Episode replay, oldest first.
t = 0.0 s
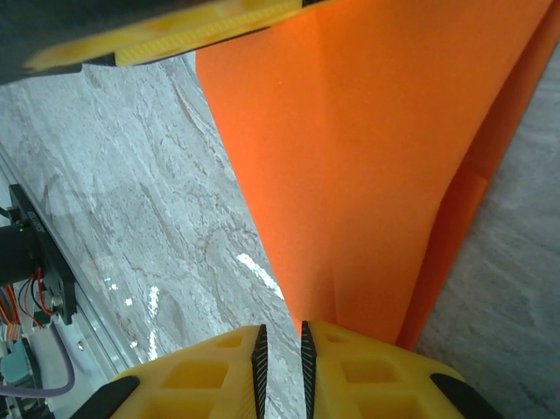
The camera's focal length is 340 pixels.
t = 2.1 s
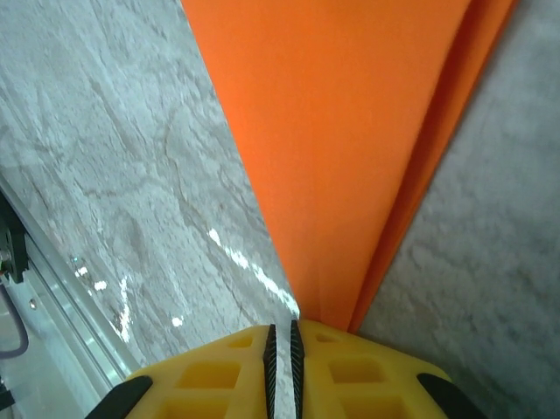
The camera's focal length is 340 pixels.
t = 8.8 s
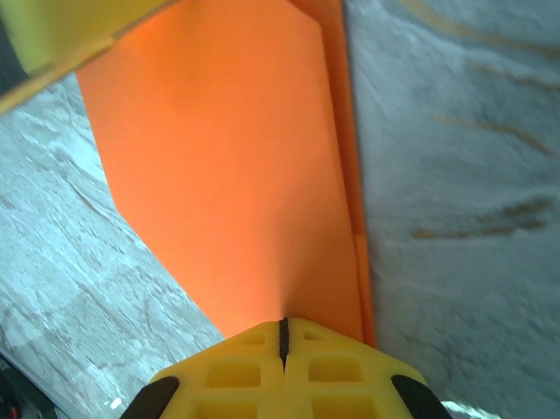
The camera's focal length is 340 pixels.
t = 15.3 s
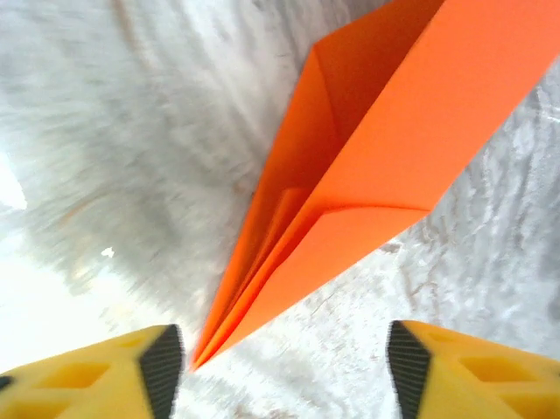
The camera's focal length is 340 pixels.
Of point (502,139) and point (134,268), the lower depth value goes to point (134,268).
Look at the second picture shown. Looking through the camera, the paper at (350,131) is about 3 in away.
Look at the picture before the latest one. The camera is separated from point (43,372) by 11 in.
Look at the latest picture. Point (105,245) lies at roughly 4 in from the camera.
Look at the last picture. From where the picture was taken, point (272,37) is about 4 in away.
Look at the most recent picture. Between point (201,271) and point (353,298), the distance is 3 in.
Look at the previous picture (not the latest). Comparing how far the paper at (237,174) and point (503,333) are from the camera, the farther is the paper at (237,174).
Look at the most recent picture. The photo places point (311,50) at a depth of 4 in.
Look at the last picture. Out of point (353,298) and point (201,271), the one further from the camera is point (353,298).
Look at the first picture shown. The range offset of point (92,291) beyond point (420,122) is 8 in.
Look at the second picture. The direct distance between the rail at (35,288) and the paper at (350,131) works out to 13 in.
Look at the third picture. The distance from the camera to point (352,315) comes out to 3 in.
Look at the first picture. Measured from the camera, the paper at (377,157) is 3 in away.
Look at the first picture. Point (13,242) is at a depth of 14 in.
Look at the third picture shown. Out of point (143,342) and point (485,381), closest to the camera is point (485,381).
